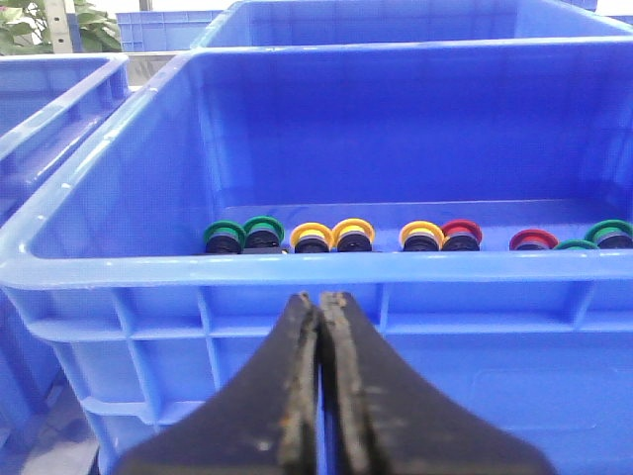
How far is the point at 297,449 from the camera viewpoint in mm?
61

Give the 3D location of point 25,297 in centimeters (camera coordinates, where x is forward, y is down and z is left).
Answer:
(17.5, 2.9, 10.4)

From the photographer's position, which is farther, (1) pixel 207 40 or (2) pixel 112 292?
(1) pixel 207 40

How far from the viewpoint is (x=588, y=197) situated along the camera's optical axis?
506mm

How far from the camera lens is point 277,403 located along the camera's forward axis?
0.07m

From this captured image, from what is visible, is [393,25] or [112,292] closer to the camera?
[112,292]

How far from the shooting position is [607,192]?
49.3cm

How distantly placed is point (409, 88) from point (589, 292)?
1.016ft

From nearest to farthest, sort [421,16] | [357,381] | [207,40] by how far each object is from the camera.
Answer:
[357,381]
[207,40]
[421,16]

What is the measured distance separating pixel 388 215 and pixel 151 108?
0.841 feet

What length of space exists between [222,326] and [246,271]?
0.03 m

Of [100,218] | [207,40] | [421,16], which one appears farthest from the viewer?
[421,16]

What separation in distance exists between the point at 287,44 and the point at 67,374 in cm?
64.4

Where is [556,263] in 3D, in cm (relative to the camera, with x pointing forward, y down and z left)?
(16.7, 1.6, -8.2)

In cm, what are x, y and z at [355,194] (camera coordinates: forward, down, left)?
(50.2, -2.2, -4.0)

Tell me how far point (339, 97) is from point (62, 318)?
32.5 cm

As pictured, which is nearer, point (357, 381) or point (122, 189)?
point (357, 381)

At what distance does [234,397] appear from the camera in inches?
2.84

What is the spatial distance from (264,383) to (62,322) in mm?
136

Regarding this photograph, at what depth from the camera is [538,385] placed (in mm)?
204

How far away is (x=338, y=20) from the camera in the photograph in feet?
2.41

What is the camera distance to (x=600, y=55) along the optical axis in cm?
43.2

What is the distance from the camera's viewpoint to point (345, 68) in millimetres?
435
